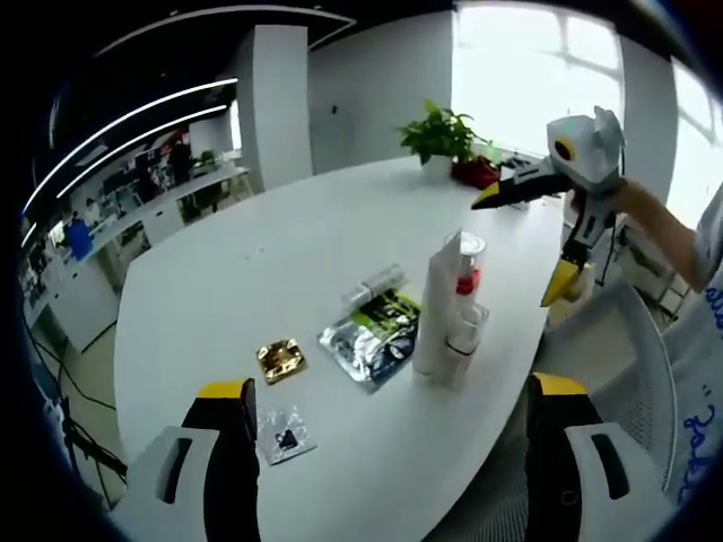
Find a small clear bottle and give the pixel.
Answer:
(461, 338)

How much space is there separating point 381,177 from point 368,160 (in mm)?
1978

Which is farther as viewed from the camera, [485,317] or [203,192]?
[203,192]

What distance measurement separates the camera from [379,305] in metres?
0.38

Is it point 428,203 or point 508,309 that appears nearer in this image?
point 508,309

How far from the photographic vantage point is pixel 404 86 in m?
1.96

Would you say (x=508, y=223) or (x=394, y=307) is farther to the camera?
(x=508, y=223)

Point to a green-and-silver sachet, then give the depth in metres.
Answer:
(369, 333), 0.331 metres

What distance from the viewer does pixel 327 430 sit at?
221 mm

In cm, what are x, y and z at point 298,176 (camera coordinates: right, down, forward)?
(-105.4, -125.2, 262.9)

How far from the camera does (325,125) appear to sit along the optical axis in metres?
2.71

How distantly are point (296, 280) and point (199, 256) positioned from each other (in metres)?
0.38

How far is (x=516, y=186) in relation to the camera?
236 millimetres

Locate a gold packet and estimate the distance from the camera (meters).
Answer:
[278,360], 0.293 meters

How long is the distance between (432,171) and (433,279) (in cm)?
94.1

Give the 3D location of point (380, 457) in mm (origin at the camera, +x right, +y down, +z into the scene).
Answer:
(-4, 185, 197)

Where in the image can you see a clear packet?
[285, 433]

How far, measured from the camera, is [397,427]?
22.6cm

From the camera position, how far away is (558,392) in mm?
74

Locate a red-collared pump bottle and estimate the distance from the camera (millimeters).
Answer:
(467, 264), 214 millimeters

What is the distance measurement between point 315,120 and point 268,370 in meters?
3.47

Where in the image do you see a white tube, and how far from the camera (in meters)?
(435, 317), 0.190 meters

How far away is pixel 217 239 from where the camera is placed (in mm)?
605
